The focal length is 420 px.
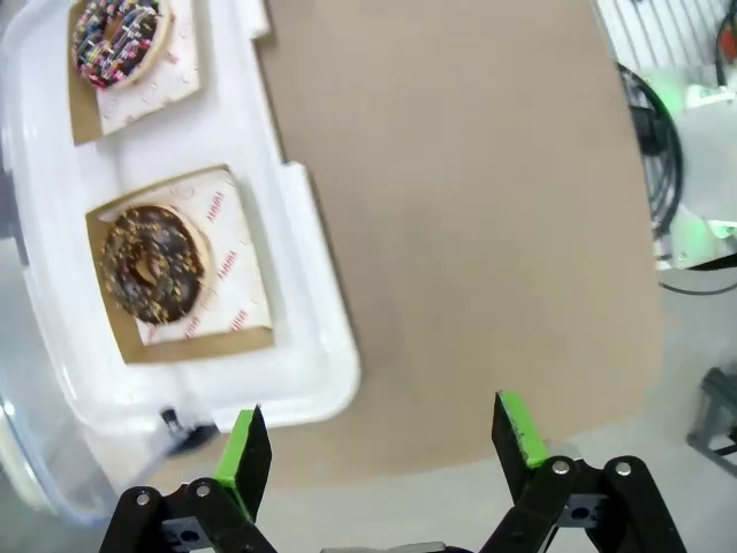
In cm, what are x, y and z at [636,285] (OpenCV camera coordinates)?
(21.3, 0.2, 28.4)

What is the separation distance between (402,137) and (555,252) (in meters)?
0.139

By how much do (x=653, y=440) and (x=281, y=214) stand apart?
125.6 centimetres

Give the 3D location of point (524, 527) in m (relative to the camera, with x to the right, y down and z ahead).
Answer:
(0.032, 0.051, 0.072)

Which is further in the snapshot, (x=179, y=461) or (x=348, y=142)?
(x=179, y=461)

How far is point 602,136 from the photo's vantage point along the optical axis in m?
0.265

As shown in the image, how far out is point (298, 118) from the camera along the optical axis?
283mm

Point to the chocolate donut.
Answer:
(150, 264)

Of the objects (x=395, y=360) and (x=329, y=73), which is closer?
(x=329, y=73)

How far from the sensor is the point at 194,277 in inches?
11.15

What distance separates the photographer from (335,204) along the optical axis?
293mm

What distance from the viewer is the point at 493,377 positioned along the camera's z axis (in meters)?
0.309

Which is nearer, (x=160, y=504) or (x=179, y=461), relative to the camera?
(x=160, y=504)

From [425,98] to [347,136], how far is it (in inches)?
2.44

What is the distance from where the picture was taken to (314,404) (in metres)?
0.301

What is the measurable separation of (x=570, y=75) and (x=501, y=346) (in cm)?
21.3

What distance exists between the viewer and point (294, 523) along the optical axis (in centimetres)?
123.8

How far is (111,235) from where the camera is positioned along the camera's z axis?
0.279m
